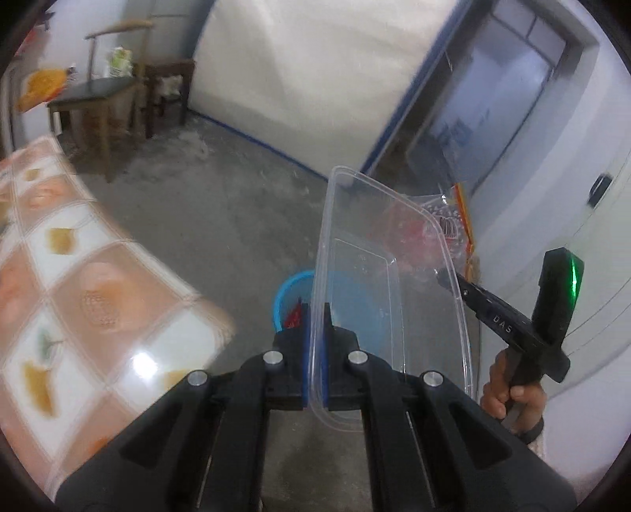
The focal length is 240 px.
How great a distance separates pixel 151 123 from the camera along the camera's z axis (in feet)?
3.16

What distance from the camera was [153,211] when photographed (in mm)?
746

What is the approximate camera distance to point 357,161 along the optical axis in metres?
1.18

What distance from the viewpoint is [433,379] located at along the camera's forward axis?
2.53 inches

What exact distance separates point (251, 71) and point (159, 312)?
1.43 metres

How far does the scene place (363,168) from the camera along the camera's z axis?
1.20 meters

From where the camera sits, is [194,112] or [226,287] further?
[194,112]

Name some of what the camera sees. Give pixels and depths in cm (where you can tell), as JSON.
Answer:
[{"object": "clear plastic food container", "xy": [378, 284]}, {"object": "mattress", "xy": [315, 79], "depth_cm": 99.7}, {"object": "wooden chair", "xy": [103, 94]}, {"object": "blue bin", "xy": [294, 299], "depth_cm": 56.8}]

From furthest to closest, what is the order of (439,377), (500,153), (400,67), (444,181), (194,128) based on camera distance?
(444,181) → (500,153) → (194,128) → (400,67) → (439,377)

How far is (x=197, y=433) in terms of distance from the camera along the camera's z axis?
0.05m

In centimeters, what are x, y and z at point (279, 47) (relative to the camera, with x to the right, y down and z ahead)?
(-19.8, -110.0, 94.2)

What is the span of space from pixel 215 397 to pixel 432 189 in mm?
2182

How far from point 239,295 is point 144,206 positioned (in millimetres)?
527

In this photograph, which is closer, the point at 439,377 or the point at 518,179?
the point at 439,377

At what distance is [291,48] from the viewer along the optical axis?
3.060 feet

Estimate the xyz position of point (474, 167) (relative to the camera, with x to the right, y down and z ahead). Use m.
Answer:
(1.710, -0.911, 2.107)

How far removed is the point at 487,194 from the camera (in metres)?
1.66

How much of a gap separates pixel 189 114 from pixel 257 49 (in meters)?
0.67
